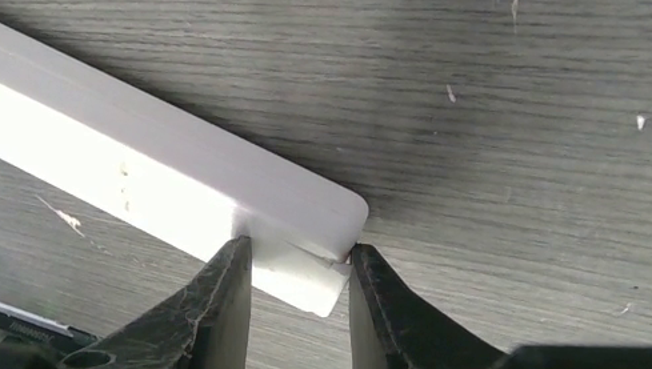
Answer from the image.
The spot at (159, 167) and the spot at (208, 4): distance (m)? 0.040
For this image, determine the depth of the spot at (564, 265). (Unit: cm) 13.4
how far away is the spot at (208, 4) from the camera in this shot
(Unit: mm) 120
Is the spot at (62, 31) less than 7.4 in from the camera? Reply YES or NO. YES
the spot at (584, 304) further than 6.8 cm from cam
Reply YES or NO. YES
